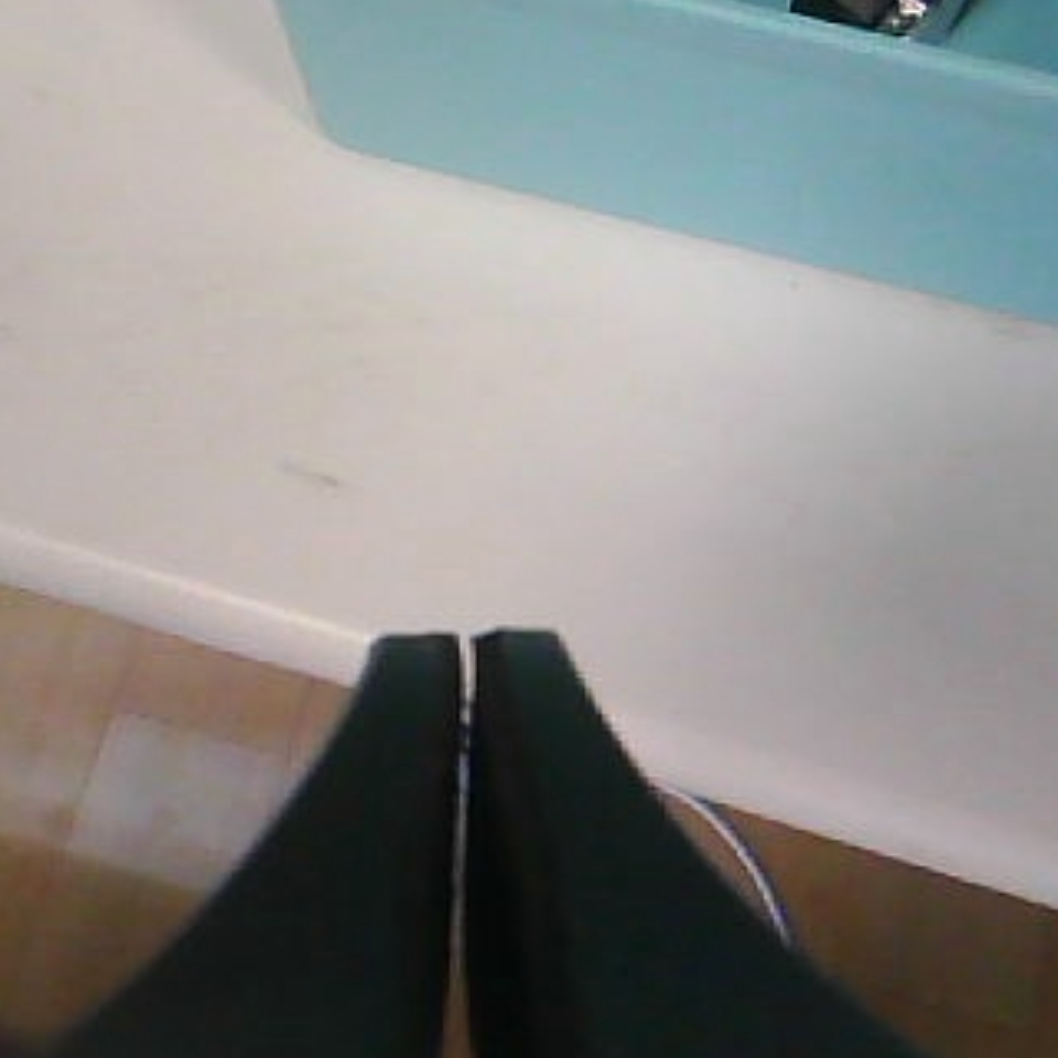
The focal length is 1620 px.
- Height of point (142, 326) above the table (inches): 0.0
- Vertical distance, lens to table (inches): 13.4
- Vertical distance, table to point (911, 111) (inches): 3.4
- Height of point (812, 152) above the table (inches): 2.3
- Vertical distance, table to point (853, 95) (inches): 3.4
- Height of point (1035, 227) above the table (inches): 2.0
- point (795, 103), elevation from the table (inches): 3.1
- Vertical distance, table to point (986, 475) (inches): 0.0
